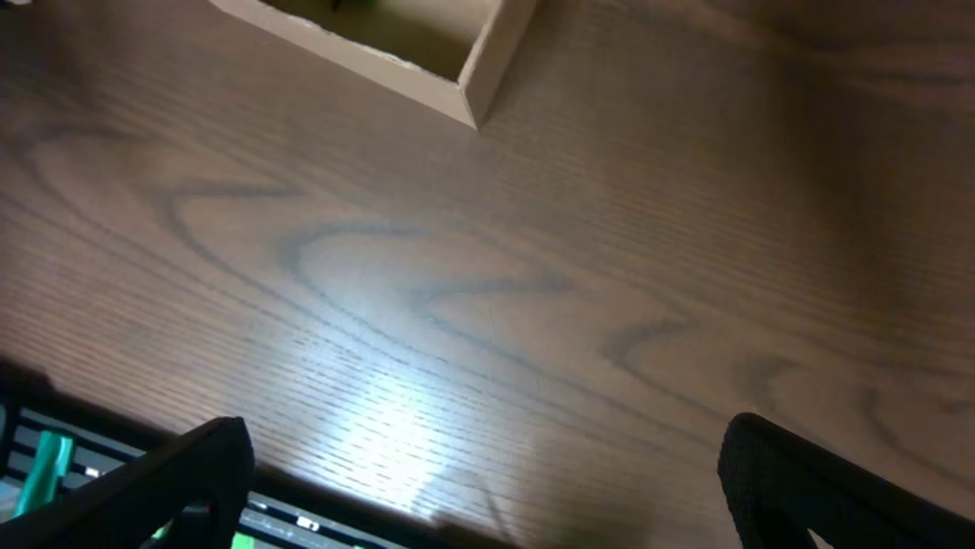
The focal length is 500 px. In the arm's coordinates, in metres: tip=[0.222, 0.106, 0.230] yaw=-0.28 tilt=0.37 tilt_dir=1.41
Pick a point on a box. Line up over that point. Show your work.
Box: pixel (431, 46)
Going straight down, the gripper lands at: (501, 303)
Offset right in the picture: about -0.048 m
Offset up in the picture: about 0.169 m
Picture right, in the arm's axes = (cos(yaw), sin(yaw)) = (cos(-0.28), sin(-0.28)) = (0.961, -0.276)
Picture up, in the arm's axes = (-sin(yaw), cos(yaw)) = (0.276, 0.961)
Move = offset right * picture right + offset up * picture up = -0.048 * (0.961, -0.276) + 0.169 * (0.276, 0.961) = (0.001, 0.176) m
New position = tip + move = (0.222, 0.106) + (0.001, 0.176) = (0.223, 0.282) m
Length of the move = sqrt(0.001^2 + 0.176^2) = 0.176 m
Already lined up (within 0.02 m)? 0.176 >= 0.02, so no
